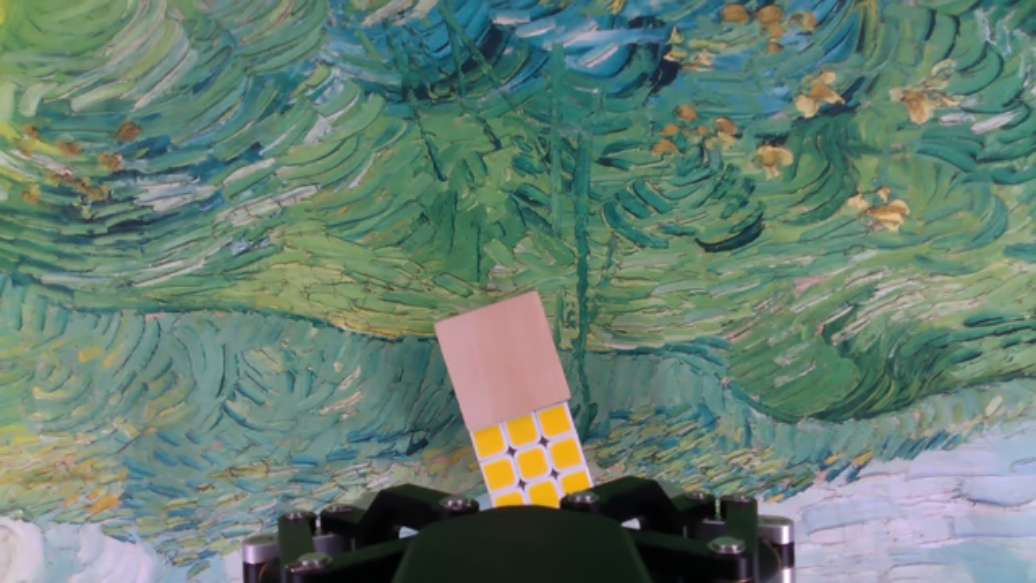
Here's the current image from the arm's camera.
Query: What's the z-distance of the block at pixel column 502, row 357 from the camera?
Result: Maybe 15.4 inches.
Query: Please work out how wide the block at pixel column 502, row 357 is.
Result: Just about 2.3 inches.
